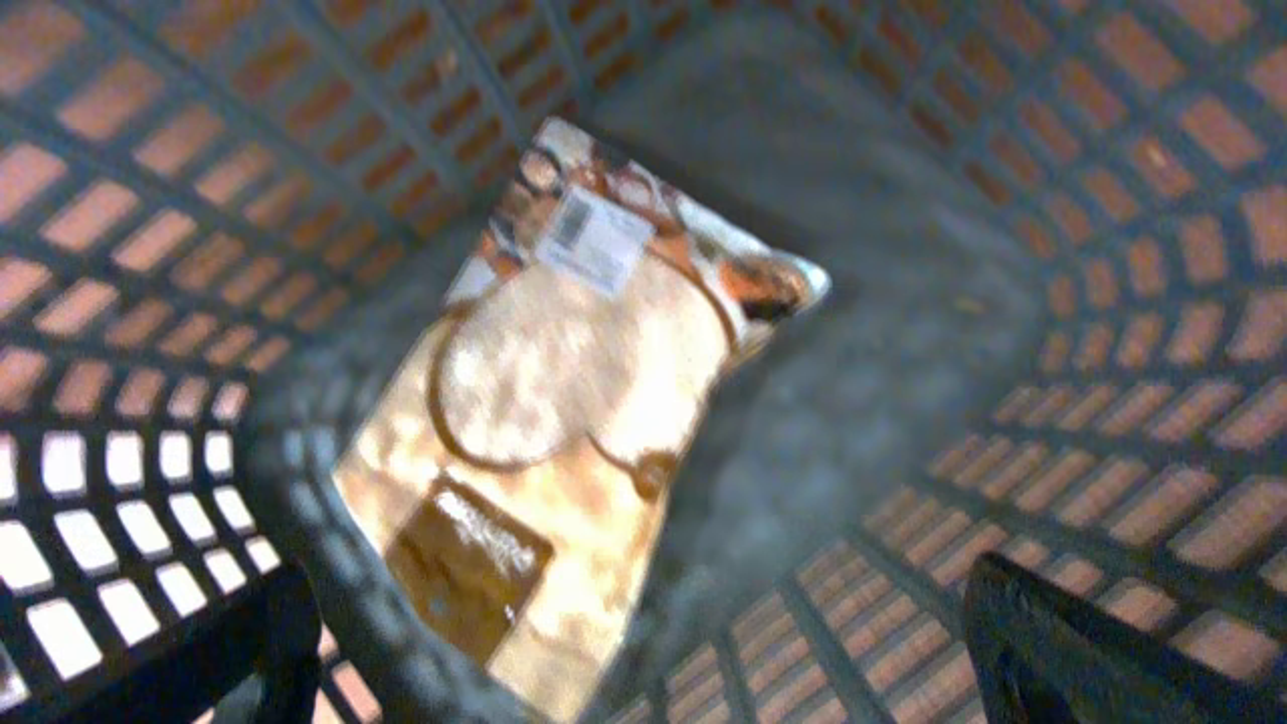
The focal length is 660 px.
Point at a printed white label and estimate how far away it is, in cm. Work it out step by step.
Pixel: (596, 234)
Opposite edges: (553, 219), (636, 262)
Size in pixels = √((636 - 553)² + (262 - 219)²) = 93 px
Physical size ≈ 4.6 cm
Depth = focal length · physical size / size in pixels = 660 · 4.6 / 93 = 32.6 cm
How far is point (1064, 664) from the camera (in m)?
0.07
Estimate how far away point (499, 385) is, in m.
0.31
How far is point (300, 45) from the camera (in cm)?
19.7
